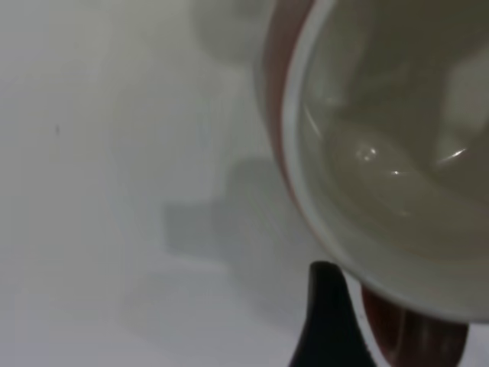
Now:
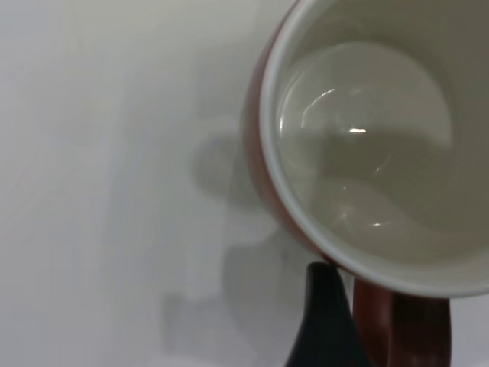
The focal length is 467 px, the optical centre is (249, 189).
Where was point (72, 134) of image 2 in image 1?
out of view
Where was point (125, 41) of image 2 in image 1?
out of view
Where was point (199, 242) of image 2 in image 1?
out of view
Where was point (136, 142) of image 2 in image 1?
out of view
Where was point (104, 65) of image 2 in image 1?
out of view
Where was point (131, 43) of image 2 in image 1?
out of view
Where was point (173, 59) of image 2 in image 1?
out of view
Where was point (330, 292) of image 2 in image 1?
on the gripper
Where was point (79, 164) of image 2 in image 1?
out of view
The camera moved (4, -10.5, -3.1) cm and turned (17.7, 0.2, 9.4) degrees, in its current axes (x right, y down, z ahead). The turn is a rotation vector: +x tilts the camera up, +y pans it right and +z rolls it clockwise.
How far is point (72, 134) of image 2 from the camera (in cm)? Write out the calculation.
In image 1: out of view, so can't triangulate
Depth ≈ 21.4 cm
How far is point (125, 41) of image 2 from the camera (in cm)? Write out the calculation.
In image 1: out of view, so can't triangulate
Depth ≈ 21.1 cm
